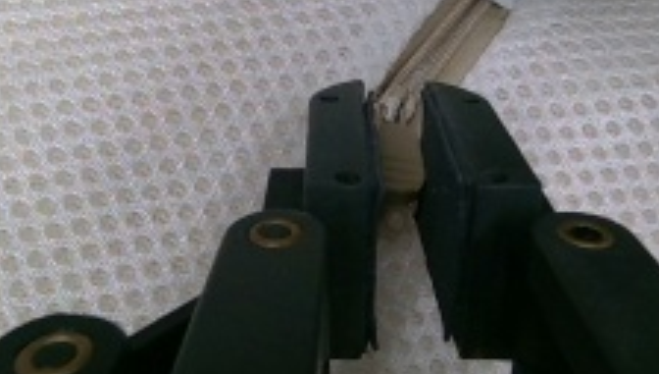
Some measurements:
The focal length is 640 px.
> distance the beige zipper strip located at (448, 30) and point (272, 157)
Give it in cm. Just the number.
4.2
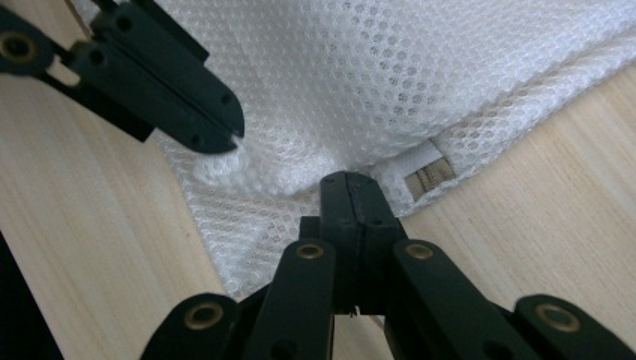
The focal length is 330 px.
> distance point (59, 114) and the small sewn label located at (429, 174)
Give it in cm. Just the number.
14.1
